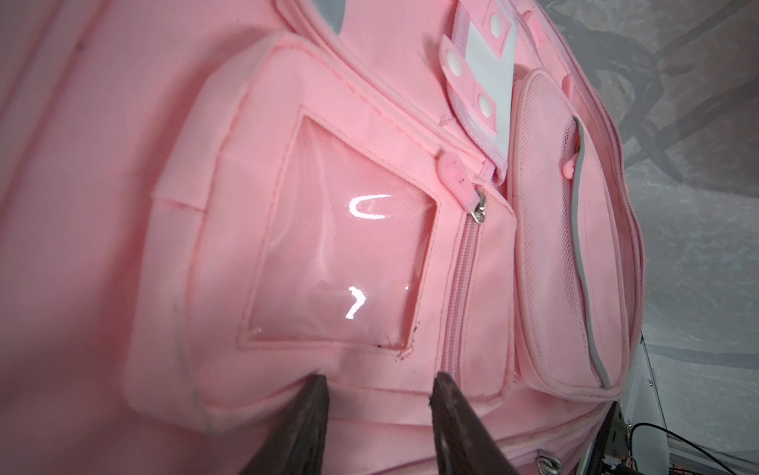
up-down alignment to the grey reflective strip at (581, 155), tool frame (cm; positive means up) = 4.5
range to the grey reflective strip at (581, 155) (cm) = 21.9
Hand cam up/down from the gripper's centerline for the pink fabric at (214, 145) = up
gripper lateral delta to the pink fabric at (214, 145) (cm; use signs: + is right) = -4.2
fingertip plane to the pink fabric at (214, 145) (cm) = 0.9
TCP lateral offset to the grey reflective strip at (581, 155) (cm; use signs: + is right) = 16.8
